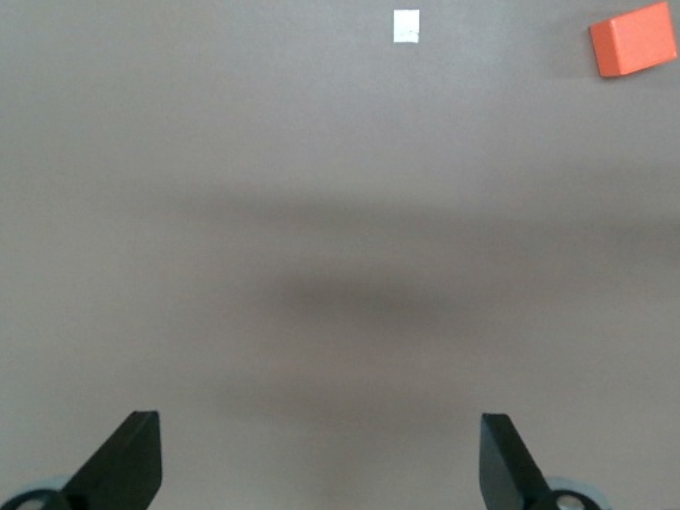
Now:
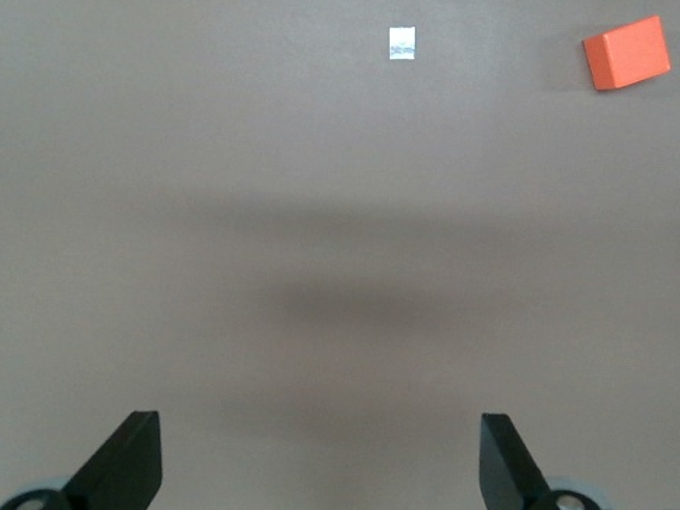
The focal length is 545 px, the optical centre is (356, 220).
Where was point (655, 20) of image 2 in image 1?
[663, 6]
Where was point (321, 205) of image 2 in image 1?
[322, 188]
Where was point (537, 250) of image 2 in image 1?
[538, 237]
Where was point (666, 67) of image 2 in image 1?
[673, 55]
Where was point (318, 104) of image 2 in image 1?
[321, 86]
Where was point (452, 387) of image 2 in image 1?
[449, 373]
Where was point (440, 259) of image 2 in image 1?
[441, 245]
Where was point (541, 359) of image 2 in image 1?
[540, 347]
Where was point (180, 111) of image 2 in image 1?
[181, 91]
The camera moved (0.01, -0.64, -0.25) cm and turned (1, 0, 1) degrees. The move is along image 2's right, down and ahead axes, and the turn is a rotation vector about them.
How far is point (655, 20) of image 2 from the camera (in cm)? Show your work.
Same point in image 1: (663, 6)
Lens distortion: small
Corrected for the turn = (663, 6) rotated by (-1, 0, -1) degrees = (657, 12)
Shift in y = 12 - 20 = -8 px, too small to triangulate
Estimated depth ≈ 46.1 cm
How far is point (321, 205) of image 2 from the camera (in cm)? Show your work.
Same point in image 1: (322, 188)
Lens distortion: small
Corrected for the turn = (322, 188) rotated by (-1, 0, -1) degrees = (322, 198)
Shift in y = 198 - 205 = -7 px, too small to triangulate
Estimated depth ≈ 55.6 cm
